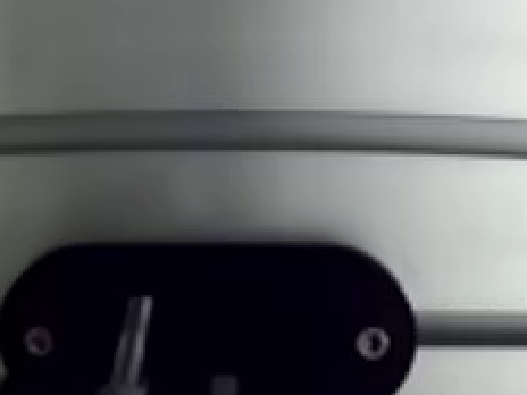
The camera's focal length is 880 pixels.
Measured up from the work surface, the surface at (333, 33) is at 0 mm.
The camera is 210 mm above the work surface.
